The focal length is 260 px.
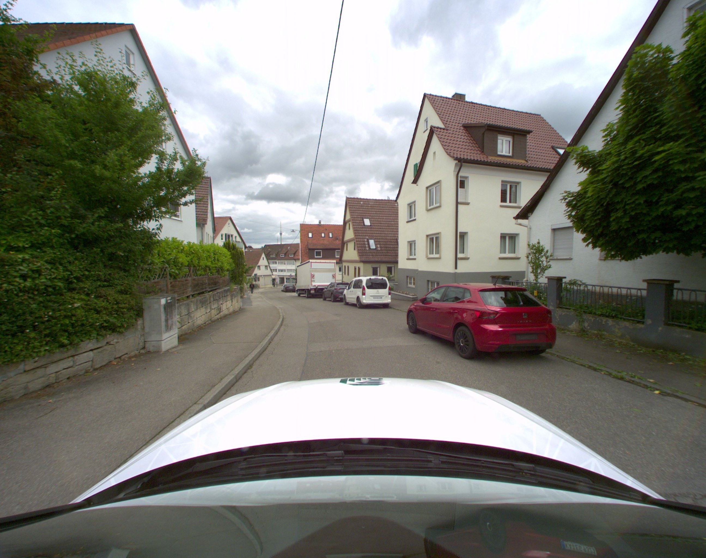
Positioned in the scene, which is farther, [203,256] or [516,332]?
[203,256]

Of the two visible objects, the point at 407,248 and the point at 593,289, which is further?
the point at 407,248

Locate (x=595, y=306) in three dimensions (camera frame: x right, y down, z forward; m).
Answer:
(5.88, 0.70, 6.55)

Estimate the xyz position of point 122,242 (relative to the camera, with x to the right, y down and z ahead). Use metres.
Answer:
(-4.03, -0.60, 4.52)

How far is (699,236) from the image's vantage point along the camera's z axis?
4.14 m

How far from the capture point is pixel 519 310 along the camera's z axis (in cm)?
468

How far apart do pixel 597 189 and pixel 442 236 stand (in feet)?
32.0

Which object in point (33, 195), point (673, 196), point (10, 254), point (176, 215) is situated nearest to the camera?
point (10, 254)

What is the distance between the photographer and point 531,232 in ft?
32.8

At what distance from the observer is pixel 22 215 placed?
11.7 feet

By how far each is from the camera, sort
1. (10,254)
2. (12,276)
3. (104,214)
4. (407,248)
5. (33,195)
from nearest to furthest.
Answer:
(12,276), (10,254), (33,195), (104,214), (407,248)

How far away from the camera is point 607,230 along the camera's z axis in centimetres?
508

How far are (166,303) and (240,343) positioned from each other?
1.76 m

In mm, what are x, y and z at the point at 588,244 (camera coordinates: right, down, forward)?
(5063, -717, 5797)

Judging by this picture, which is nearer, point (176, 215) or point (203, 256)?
point (176, 215)

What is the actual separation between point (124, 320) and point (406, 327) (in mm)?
6902

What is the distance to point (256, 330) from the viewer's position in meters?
8.01

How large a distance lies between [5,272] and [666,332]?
33.2 ft

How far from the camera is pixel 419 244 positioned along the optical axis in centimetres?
1705

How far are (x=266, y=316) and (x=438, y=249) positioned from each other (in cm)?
1030

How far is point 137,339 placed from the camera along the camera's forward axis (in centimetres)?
492

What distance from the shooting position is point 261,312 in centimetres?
1332

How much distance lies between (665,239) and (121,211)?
30.3 feet
